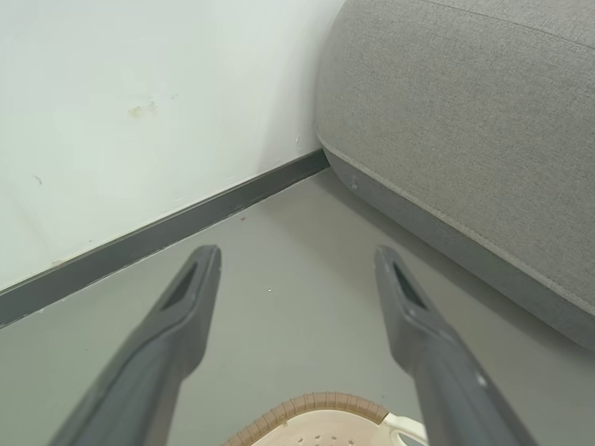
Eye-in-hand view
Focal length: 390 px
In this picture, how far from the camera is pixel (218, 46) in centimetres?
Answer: ~45.4 cm
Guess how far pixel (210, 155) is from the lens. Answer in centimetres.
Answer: ~52.6 cm
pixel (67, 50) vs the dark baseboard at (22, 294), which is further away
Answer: the dark baseboard at (22, 294)
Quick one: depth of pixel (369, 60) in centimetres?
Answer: ~45.6 cm
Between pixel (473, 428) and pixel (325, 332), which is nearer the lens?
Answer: pixel (473, 428)
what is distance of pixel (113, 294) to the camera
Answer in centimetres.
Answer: ~48.6 cm
